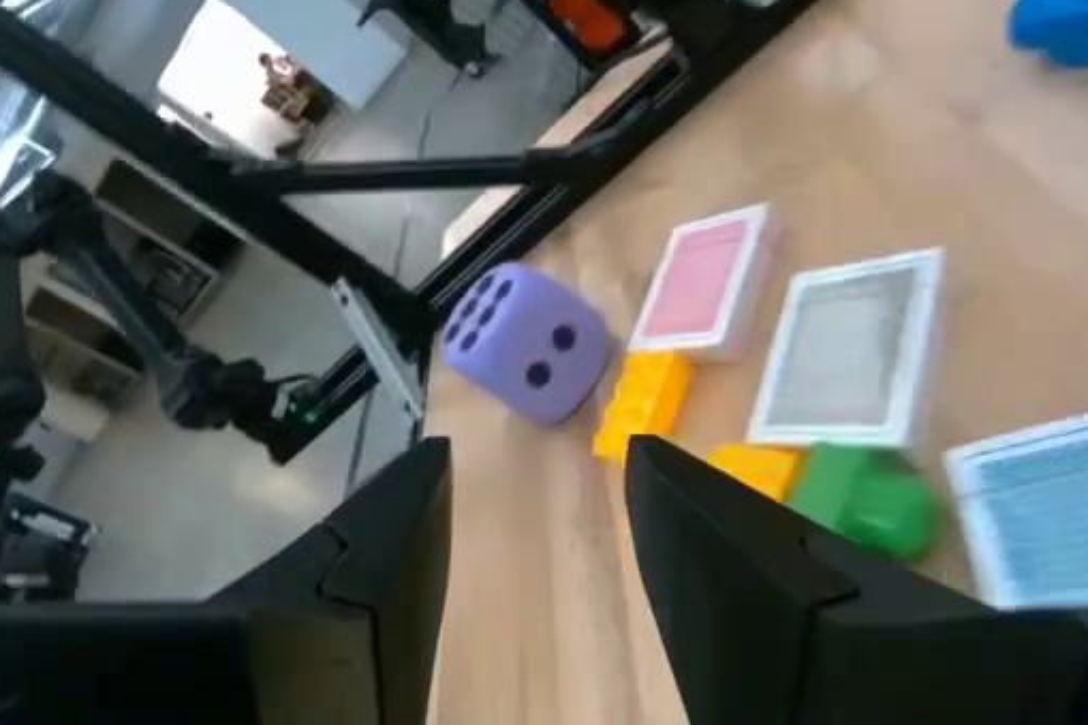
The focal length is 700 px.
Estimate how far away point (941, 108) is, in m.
0.34
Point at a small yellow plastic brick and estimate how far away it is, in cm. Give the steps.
Position in the image: (655, 373)
Endpoints: (613, 394), (673, 417)
Span in the image = √((673 − 613)² + (417 − 394)²) = 64 px
Physical span ≈ 3.5 cm
Distance = focal length × physical span ÷ span in the image = 700 × 3.5 ÷ 64 = 38.3 cm
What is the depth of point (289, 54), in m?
4.82
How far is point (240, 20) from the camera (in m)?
4.65
